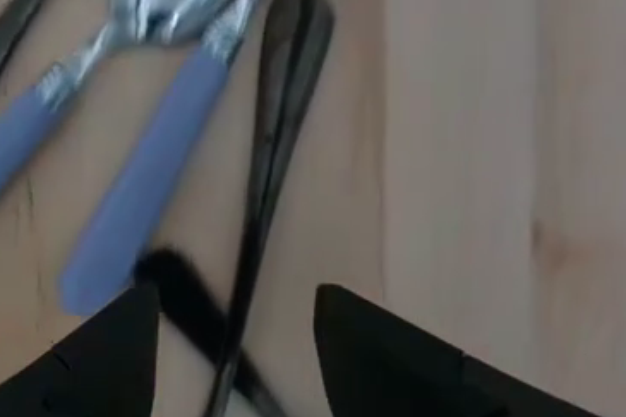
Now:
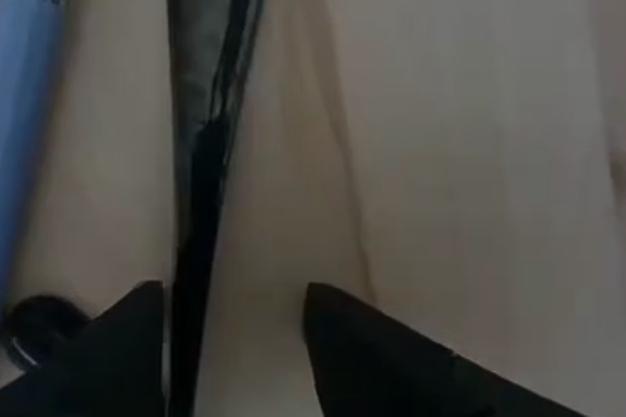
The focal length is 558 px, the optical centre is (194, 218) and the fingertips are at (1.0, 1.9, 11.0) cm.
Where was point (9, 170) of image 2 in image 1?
[173, 163]
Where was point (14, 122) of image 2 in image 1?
[183, 133]
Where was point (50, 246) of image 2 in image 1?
[182, 216]
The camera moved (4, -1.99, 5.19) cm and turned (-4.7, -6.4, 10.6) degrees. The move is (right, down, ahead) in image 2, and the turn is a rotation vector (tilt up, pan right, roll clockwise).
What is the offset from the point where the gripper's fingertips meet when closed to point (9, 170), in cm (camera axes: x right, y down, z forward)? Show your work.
In image 1: (173, 163)
Lens distortion: small
Corrected for the turn = (173, 163) rotated by (4.7, 6.4, -10.6) degrees = (221, 116)
Shift in x = 221 − 9 = 212 px
Pixels from centre = 221 − 194 = 27 px
Depth = (focal length × move right − pixels from centre × move ahead) / shift = (558 × 4 − 27 × 5.19) / 212 = (2232 − 140.13) / 212 = 2091.87 / 212 = 9.9 cm
Right of the camera = (x − centre x) × depth / focal length = (9 − 194) × 9.9 / 558 = -3.3 cm
Down from the camera = (y − centre y) × depth / focal length = (170 − 218) × 9.9 / 558 = -0.9 cm
From the fingertips = (right, down, depth) − fingertips = (-3.3, -0.9, 9.9) − (1.0, 1.9, 11.0) = (-4.3, -2.8, -1.1) cm
Is that point where the fingertips would close? no
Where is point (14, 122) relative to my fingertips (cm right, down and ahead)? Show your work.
In image 1: (183, 133)
Lens distortion: small
Corrected for the turn = (183, 133) rotated by (4.7, 6.4, -10.6) degrees = (225, 83)
Shift in x = 225 − 14 = 211 px
Pixels from centre = 225 − 194 = 31 px
Depth = (focal length × move right − pixels from centre × move ahead) / shift = (558 × 4 − 31 × 5.19) / 211 = (2232 − 160.89) / 211 = 2071.11 / 211 = 9.8 cm
Right of the camera = (x − centre x) × depth / focal length = (14 − 194) × 9.8 / 558 = -3.2 cm
Down from the camera = (y − centre y) × depth / focal length = (122 − 218) × 9.8 / 558 = -1.7 cm
From the fingertips = (right, down, depth) − fingertips = (-3.2, -1.7, 9.8) − (1.0, 1.9, 11.0) = (-4.2, -3.6, -1.2) cm
Is that point where the fingertips would close? no
